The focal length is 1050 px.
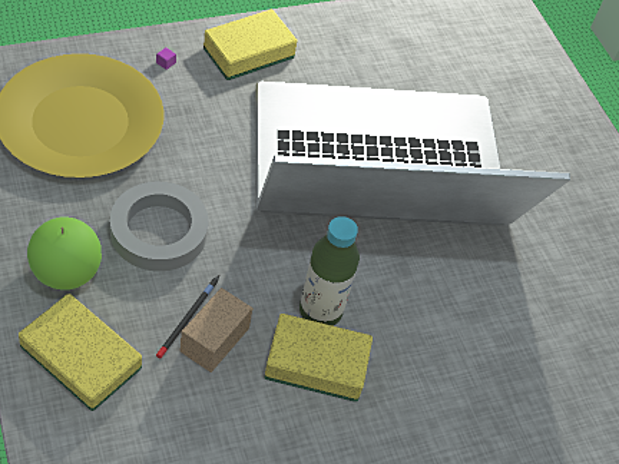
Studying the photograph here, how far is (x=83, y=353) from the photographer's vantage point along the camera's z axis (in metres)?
1.096

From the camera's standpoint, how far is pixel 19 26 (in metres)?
2.511

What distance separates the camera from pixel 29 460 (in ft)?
3.429

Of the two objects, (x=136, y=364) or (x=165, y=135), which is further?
(x=165, y=135)

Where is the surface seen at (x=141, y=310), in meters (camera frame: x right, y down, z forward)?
(-0.190, 0.088, 1.170)

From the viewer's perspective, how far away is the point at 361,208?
1.251m

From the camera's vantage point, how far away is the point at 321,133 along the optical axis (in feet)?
4.430

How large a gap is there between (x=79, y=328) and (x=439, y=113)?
57.1cm

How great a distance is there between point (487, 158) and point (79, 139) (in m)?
0.522

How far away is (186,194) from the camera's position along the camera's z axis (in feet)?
4.093

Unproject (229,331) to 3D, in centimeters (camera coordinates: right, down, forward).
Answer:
(-8.5, 10.7, 111.7)

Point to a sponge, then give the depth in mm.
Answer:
[250,45], 1401 mm

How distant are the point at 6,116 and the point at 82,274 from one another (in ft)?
0.920

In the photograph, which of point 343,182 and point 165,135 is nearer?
point 343,182

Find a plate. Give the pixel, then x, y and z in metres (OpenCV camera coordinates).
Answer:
[79, 115], at (-0.293, -0.149, 1.325)

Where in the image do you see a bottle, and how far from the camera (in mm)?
[331,274], 1104 mm

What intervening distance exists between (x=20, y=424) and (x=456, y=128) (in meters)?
0.677

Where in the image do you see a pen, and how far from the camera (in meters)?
(186, 317), 1.164 meters

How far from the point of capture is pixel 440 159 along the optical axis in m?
1.351

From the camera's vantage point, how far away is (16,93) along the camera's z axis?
132.0cm
